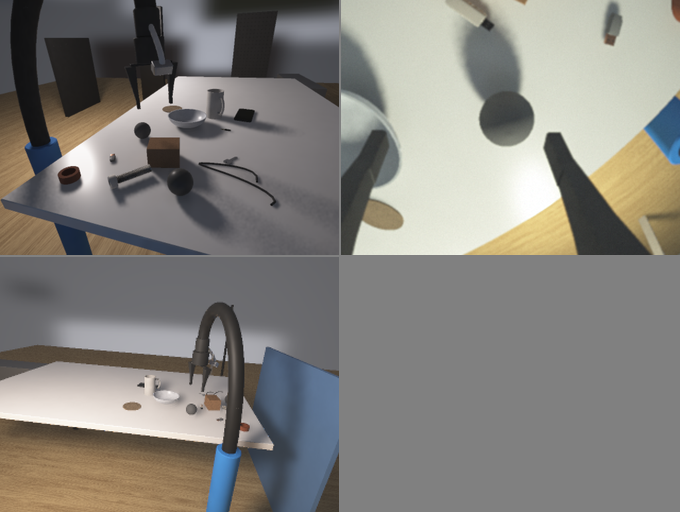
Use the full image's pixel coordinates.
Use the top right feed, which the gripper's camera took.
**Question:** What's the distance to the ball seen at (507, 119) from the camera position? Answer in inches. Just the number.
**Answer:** 8.7

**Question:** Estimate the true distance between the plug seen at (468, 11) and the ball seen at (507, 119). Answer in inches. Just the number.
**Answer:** 4.0

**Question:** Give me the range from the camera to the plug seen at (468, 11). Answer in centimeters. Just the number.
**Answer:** 19.7

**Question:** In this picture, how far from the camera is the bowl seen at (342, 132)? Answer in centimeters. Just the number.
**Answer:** 26.6

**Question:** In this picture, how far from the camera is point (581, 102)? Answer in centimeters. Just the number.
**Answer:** 28.4

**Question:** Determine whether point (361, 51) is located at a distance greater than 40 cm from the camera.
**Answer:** no

